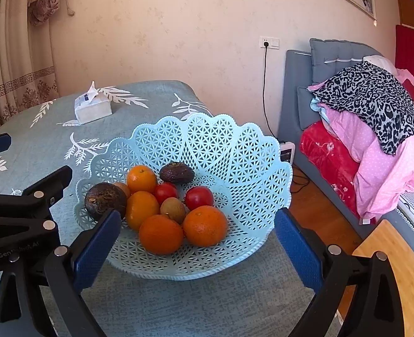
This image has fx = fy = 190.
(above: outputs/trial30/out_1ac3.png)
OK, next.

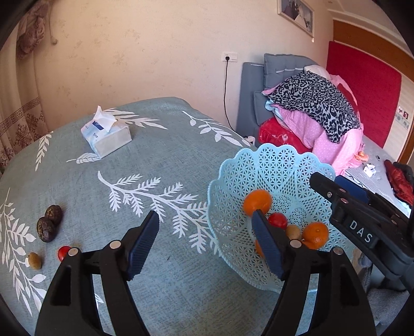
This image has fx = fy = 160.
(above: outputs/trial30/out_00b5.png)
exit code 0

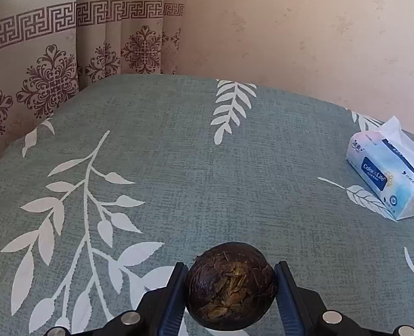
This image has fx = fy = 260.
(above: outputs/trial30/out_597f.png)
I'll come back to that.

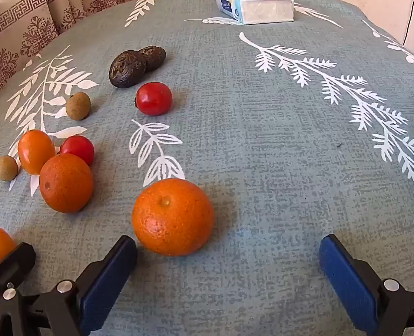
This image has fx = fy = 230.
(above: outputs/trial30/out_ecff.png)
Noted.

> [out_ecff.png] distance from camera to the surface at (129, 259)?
102 mm
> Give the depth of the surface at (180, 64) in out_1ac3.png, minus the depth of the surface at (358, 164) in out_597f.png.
822 mm
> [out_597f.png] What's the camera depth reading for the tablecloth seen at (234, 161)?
292 mm
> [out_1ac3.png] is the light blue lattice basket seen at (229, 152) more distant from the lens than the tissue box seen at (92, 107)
no
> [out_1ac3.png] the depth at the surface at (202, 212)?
162 mm
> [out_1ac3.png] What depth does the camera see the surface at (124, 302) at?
120 mm
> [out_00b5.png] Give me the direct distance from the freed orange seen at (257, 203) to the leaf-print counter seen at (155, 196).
150 mm
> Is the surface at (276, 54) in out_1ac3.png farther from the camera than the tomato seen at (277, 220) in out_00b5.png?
yes
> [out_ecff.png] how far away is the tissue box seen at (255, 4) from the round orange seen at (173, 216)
327 mm
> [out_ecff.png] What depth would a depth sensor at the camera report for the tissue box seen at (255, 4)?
270 mm
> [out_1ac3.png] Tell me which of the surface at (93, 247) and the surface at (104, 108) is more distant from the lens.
the surface at (104, 108)
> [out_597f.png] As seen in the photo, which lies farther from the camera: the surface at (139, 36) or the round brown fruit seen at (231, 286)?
the surface at (139, 36)
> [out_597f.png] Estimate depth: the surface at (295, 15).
837 mm
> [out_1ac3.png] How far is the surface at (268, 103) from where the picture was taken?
1472 mm
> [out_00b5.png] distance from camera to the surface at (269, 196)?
199 mm
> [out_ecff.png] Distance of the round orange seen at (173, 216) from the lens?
94 mm
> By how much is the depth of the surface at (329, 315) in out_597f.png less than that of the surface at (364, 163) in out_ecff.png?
65 mm
